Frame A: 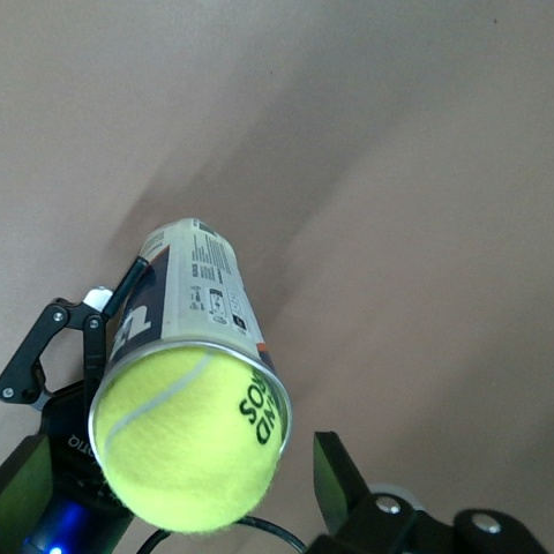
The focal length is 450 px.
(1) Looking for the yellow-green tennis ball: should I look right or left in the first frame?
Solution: left
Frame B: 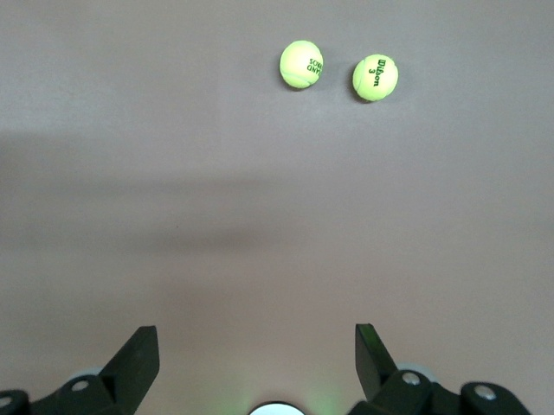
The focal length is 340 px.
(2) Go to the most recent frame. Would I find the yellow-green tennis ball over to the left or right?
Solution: right
